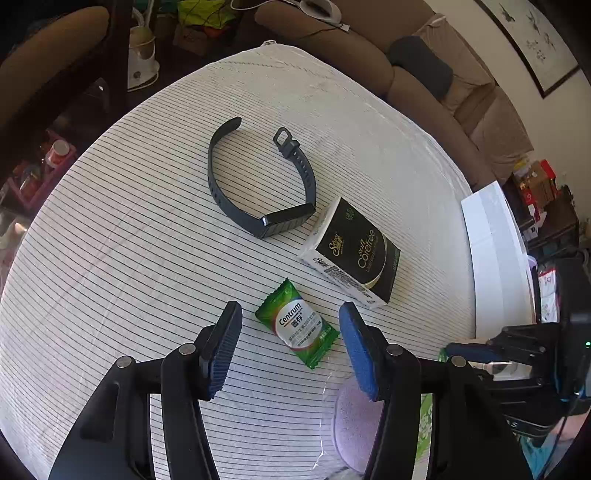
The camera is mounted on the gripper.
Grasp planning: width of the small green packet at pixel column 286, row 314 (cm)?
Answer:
Around 2.8 centimetres
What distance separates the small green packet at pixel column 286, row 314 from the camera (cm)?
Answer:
Around 13.7 centimetres
